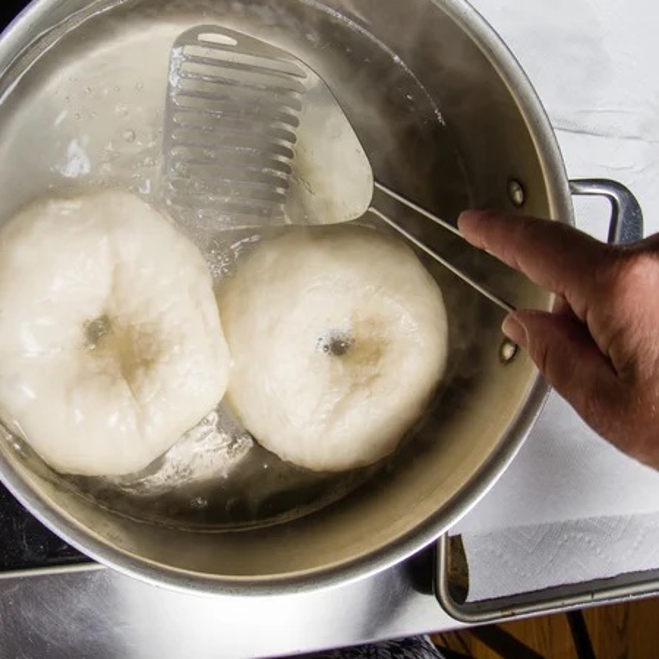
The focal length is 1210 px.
### Could you work out the distance between the round dough ball at (98, 333) and the slotted metal spatula at (265, 142) (cm)?
11.2

### Estimate how far the point at (416, 422) lies from the point at (311, 273) in the physical scene. Answer in cm.
8.2

### Is the separation between the slotted metal spatula and the camera under 90 cm?
Yes.

